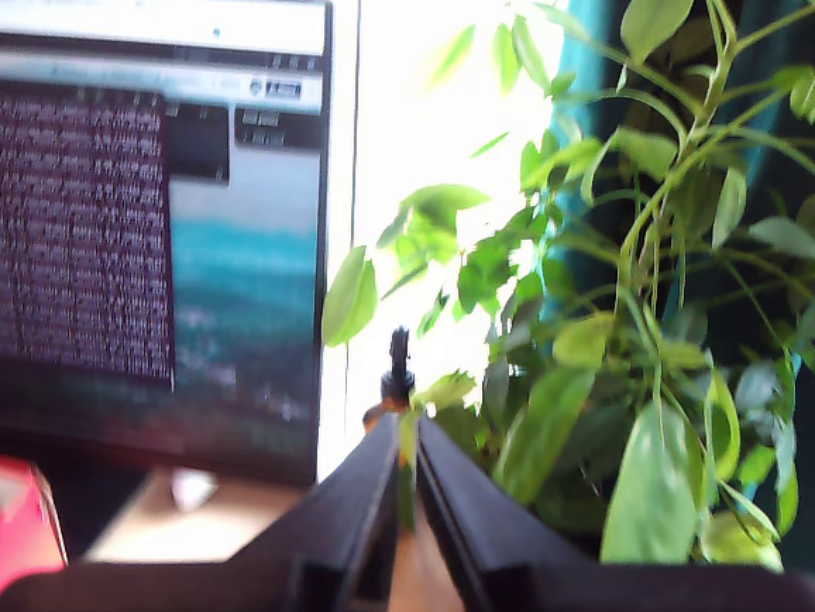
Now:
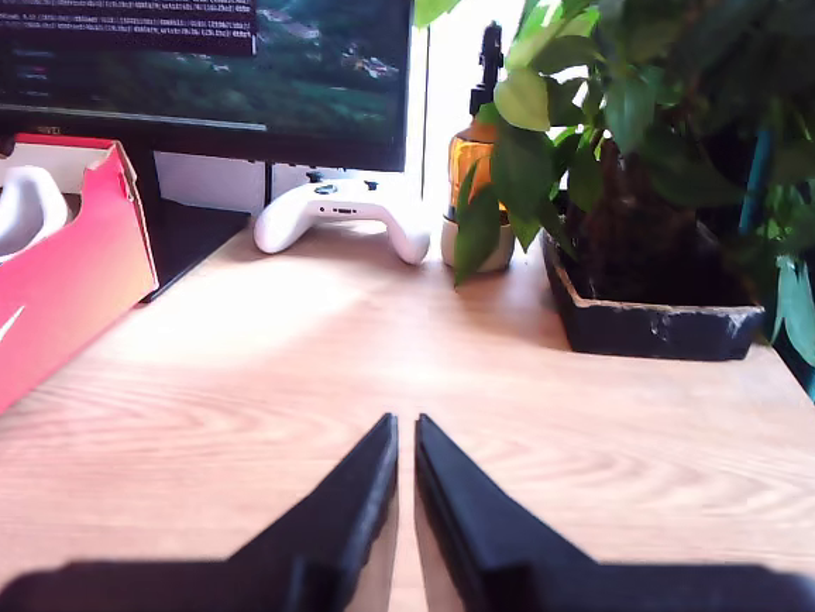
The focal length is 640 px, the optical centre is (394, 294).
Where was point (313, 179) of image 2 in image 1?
hidden
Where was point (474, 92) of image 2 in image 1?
[384, 381]
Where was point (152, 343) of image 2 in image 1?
out of view
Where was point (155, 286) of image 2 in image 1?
hidden
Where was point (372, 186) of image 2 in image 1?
hidden
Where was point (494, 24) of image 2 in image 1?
[401, 328]
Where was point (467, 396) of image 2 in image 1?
out of view
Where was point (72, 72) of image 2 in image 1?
out of view
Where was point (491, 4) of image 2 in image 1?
[397, 304]
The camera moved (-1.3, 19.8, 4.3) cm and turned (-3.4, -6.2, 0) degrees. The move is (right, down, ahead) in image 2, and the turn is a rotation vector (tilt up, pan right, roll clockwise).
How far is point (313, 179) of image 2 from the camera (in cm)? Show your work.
Match in image 1: hidden, so can't triangulate
Estimated depth: about 60.2 cm
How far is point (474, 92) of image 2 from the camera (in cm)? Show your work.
Match in image 1: (384, 381)
Lens distortion: small
With the camera's turn undone = (384, 381) rotated by (3.4, 6.2, 0) degrees = (453, 343)
Disparity in y = 343 - 92 = 251 px
Pixels from centre = 343 - 294 = 49 px
Depth = (focal length * move down - pixels from centre * move ahead) / disparity = (640 * 19.8 - 49 * 4.3) / 251 = (12672 - 210.7) / 251 = 12461.3 / 251 = 49.6 cm
